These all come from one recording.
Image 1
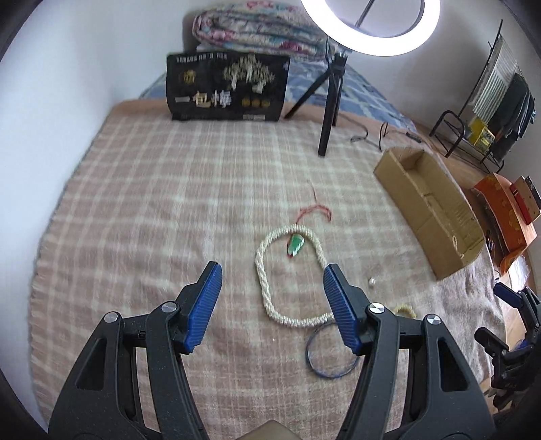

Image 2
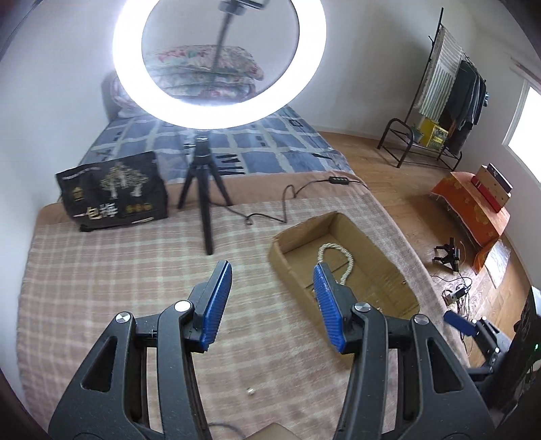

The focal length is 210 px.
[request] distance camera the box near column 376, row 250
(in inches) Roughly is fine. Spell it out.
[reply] fourteen inches
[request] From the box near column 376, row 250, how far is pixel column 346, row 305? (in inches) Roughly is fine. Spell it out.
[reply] thirteen inches
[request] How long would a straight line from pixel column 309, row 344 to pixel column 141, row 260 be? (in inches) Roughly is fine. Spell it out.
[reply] thirteen inches
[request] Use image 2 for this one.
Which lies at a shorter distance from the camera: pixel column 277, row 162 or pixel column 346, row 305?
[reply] pixel column 346, row 305
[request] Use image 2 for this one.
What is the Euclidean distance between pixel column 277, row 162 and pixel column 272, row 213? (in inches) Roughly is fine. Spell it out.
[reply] ten inches
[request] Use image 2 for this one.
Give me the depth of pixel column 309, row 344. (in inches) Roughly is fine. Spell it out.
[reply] eleven inches
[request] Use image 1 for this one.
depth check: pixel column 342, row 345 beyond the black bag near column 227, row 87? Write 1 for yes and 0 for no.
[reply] 0
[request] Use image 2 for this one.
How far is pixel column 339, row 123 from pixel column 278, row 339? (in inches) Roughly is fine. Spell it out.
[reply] seventy-four inches
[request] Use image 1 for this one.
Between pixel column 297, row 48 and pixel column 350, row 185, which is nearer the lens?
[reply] pixel column 350, row 185
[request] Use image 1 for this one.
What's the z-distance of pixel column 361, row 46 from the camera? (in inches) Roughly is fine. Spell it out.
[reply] ten inches
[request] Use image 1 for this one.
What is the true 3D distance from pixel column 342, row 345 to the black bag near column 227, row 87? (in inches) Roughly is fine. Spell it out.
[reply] eighteen inches
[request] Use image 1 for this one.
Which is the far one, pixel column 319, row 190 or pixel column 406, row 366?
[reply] pixel column 319, row 190
